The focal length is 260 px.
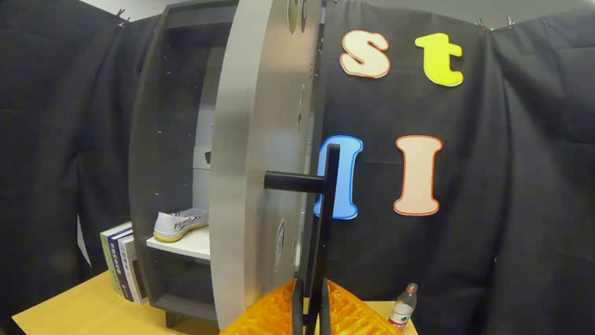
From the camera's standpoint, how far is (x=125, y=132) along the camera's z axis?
0.892m

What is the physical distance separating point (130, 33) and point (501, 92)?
1.610 metres

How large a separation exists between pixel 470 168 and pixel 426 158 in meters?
0.164

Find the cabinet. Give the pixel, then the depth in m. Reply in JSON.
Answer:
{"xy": [174, 122], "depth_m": 0.614}

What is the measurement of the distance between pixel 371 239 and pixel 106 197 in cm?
106.6

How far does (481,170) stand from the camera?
706mm

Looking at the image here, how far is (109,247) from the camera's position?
1.855 ft

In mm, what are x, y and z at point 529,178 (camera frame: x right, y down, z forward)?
(717, 28, 564)

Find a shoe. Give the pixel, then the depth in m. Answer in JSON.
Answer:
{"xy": [181, 224], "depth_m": 0.542}

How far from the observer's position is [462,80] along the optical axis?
74.9 centimetres

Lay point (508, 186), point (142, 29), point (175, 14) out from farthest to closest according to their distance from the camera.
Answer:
point (142, 29) > point (508, 186) > point (175, 14)

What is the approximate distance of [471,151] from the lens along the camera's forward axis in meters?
0.732

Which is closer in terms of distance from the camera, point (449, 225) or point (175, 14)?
point (175, 14)

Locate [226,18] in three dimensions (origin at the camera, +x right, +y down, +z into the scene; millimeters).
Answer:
(-164, -379, 468)

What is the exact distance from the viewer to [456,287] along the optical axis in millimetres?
705

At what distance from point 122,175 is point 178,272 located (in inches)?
21.60

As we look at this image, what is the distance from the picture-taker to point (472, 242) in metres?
0.698

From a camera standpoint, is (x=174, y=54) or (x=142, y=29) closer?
(x=174, y=54)

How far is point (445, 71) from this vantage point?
765 millimetres
